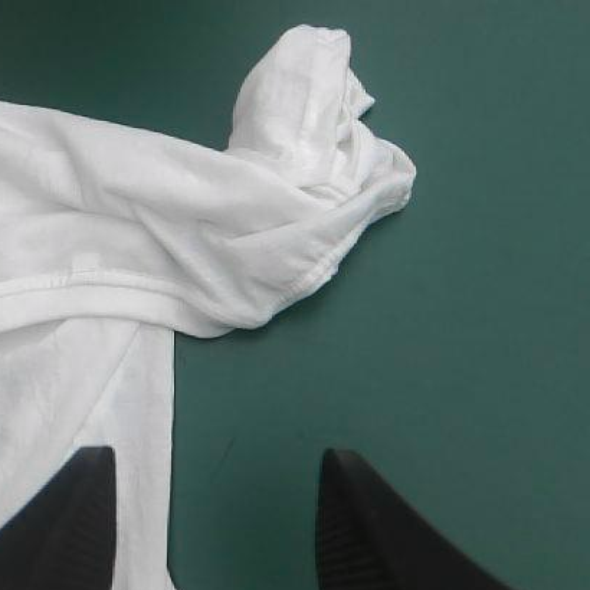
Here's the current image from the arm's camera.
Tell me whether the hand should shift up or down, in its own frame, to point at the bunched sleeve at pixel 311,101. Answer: up
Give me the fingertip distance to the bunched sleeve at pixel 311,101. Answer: 29.6 cm
